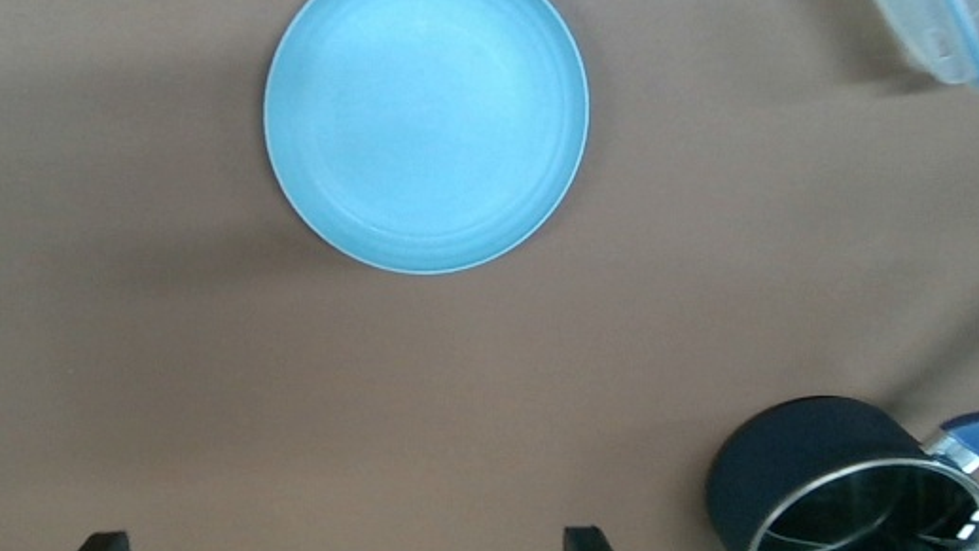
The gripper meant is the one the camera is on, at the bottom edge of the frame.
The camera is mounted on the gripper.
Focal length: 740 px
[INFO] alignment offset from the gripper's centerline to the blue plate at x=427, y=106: right by 3.2 centimeters and up by 12.9 centimeters
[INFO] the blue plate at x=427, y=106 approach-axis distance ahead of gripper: 32.5 centimeters
